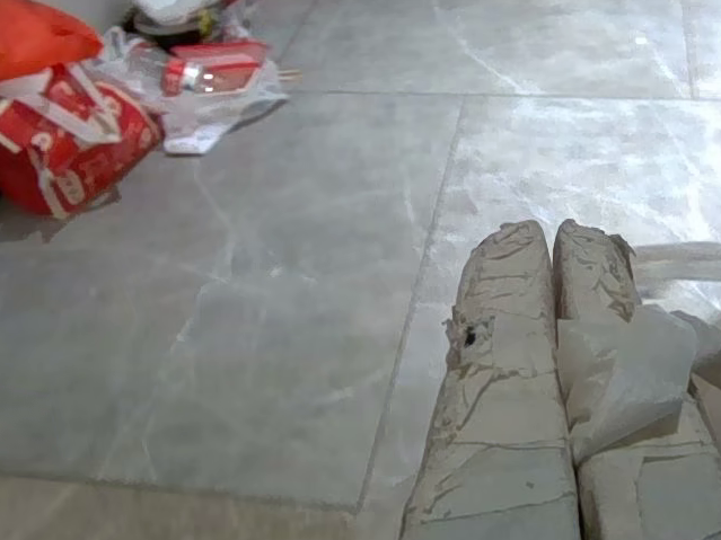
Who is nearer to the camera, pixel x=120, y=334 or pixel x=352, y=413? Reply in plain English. When pixel x=120, y=334 and pixel x=352, y=413 are compared by distance to the camera, the closer is pixel x=352, y=413.
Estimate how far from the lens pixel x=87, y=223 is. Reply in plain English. The camera sees pixel x=87, y=223 at a depth of 1.272m.
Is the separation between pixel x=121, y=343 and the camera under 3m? Yes
